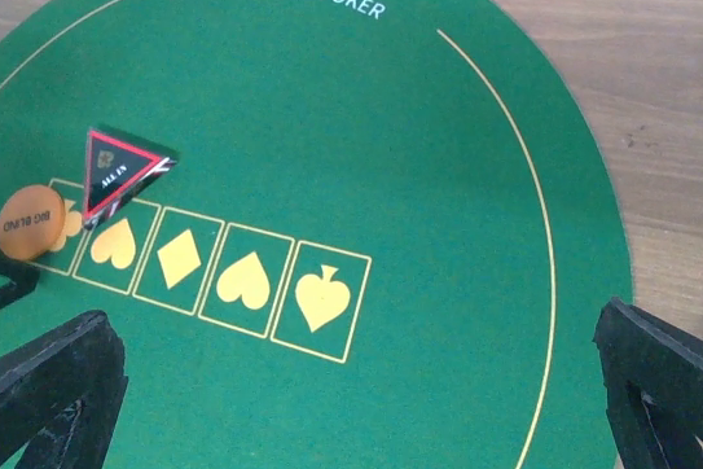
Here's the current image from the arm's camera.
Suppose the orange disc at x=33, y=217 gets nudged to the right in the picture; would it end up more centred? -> yes
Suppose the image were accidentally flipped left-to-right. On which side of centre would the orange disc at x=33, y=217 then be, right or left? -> right
